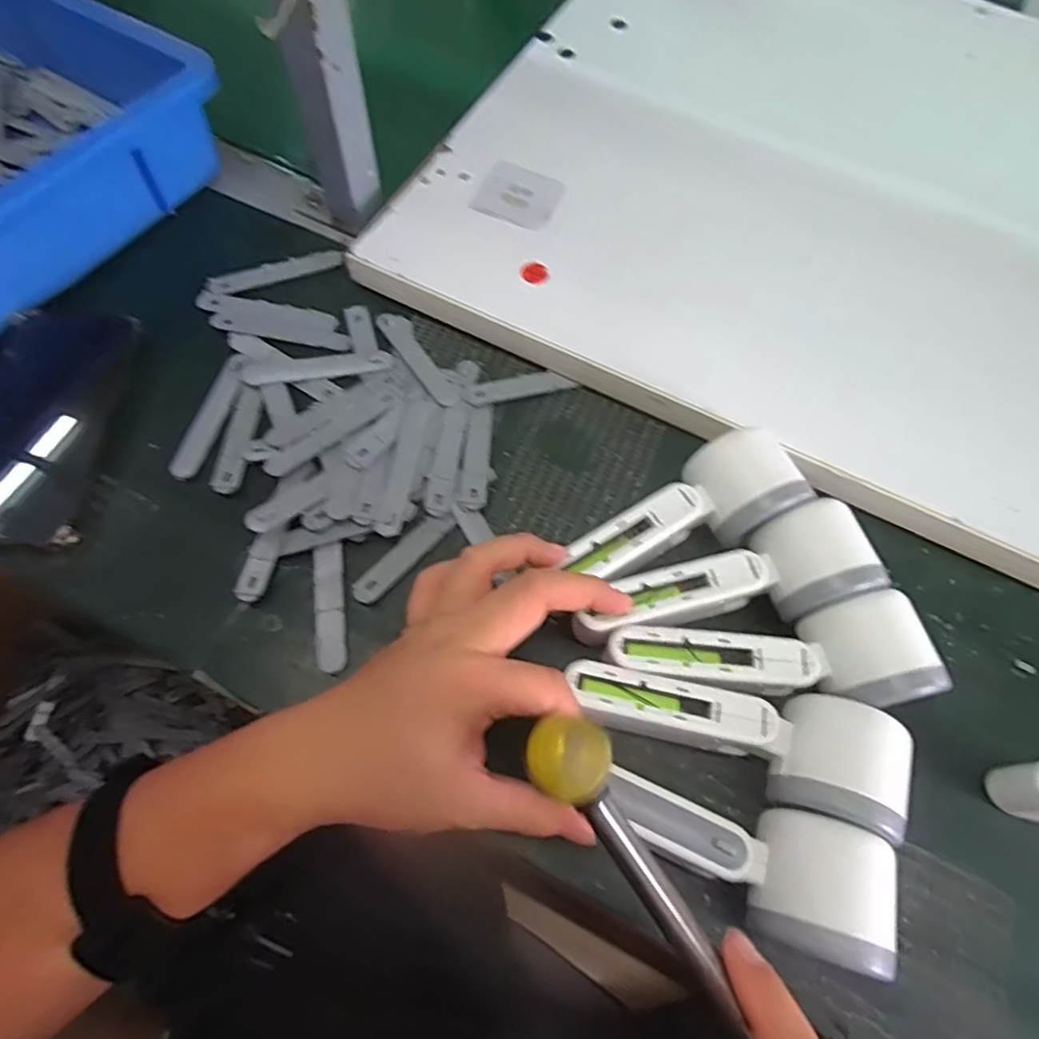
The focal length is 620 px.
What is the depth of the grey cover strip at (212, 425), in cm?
40.3
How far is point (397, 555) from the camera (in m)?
0.361
